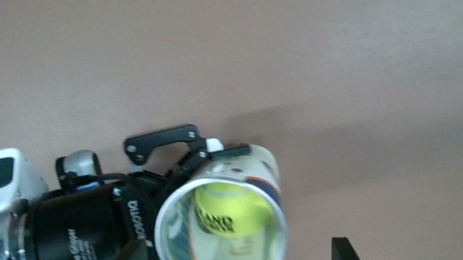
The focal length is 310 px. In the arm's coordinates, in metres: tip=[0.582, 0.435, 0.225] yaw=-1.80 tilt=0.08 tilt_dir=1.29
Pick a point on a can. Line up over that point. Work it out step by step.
Can: at (221, 231)
Going straight down, the gripper lands at: (251, 203)
Gap right in the picture ≈ -0.023 m
Gap up in the picture ≈ -0.022 m
Picture right, in the arm's axes = (cos(yaw), sin(yaw)) = (cos(-1.80), sin(-1.80)) = (-0.227, -0.974)
Picture up, in the arm's axes = (-sin(yaw), cos(yaw)) = (0.974, -0.227)
Move = gap right · picture right + gap up · picture up = -0.023 · (-0.227, -0.974) + (-0.022) · (0.974, -0.227) = (-0.016, 0.027) m
Goal = tip + move = (0.582, 0.435) + (-0.016, 0.027) = (0.566, 0.462) m
Length of the move = √((-0.016)² + 0.027²) = 0.031 m
Lined up before moving (within 0.02 m)? 0.031 ≥ 0.02, so no
